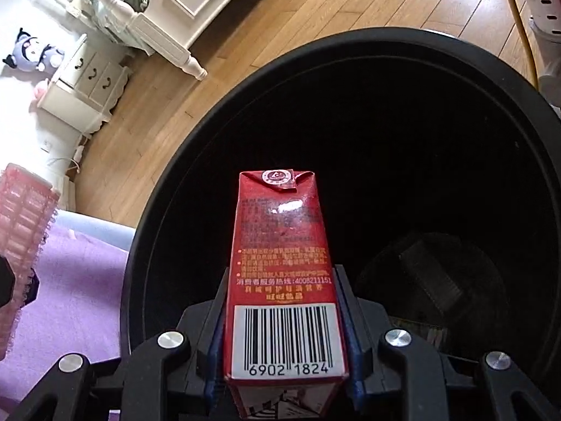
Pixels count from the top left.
Question: Would lifting the dark round container at column 418, row 131 straight up in the picture leave it on the right side of the image?
A: no
B: yes
Answer: B

Question: If you counted objects on each side of the photo's vertical midline, which side's count, left or right, would include the dark round container at column 418, row 131?
A: left
B: right
Answer: B

